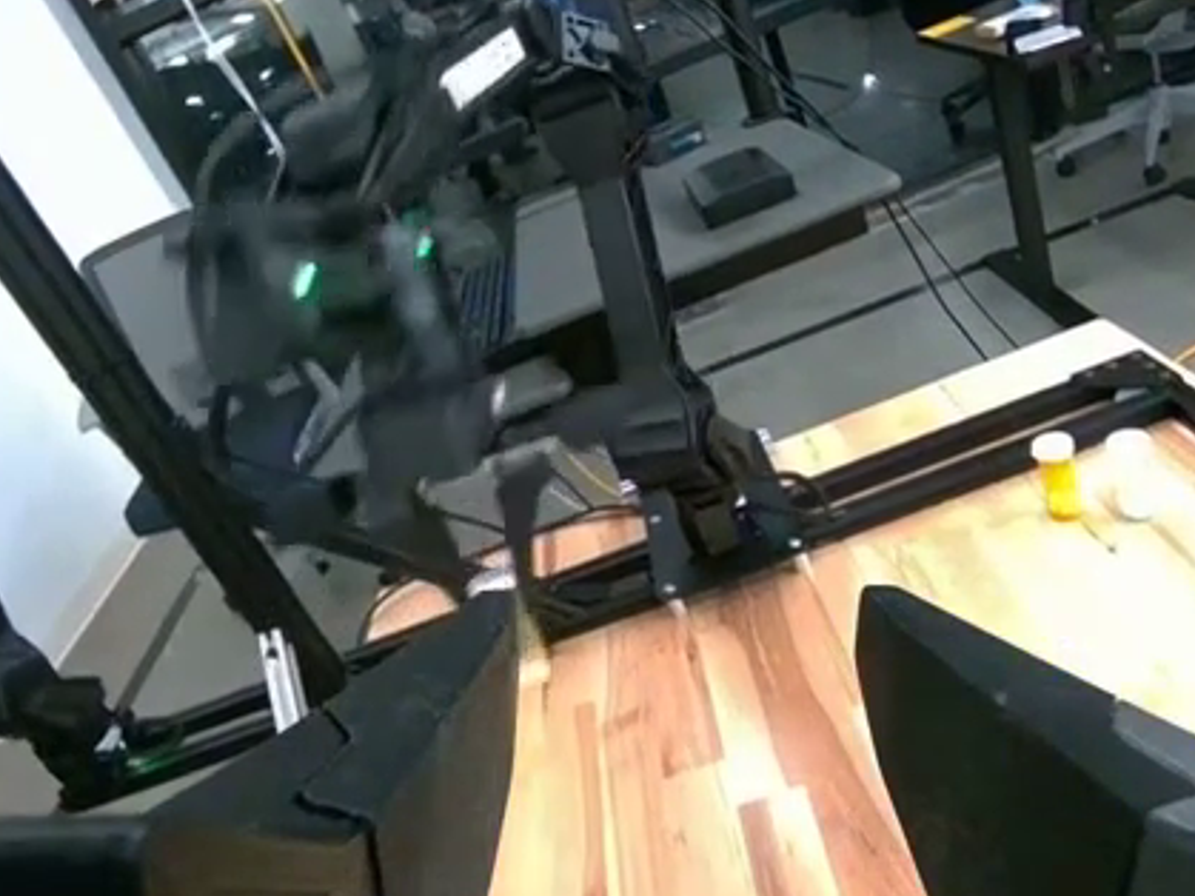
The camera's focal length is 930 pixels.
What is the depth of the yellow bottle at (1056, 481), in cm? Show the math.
True span ~ 6.5 cm
Edges: (1050, 431), (1062, 519)
Span in pixels = sqrt((1062 - 1050)**2 + (519 - 431)**2) = 89 px
Distance from the camera = focal length * true span / span in pixels = 930 * 6.5 / 89 = 67.9 cm
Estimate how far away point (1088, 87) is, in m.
3.34
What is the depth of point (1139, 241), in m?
2.77
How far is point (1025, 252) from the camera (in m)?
2.67
